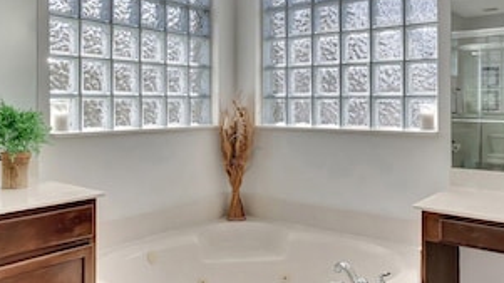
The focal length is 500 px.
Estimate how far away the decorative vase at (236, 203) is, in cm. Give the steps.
Opposite edges: (233, 183), (239, 221)
True span ≈ 25.6 cm
Span in the image = √((239 − 233)² + (221 − 183)²) = 38 px
Distance from the camera = focal length × true span ÷ span in the image = 500 × 25.6 ÷ 38 = 336.8 cm
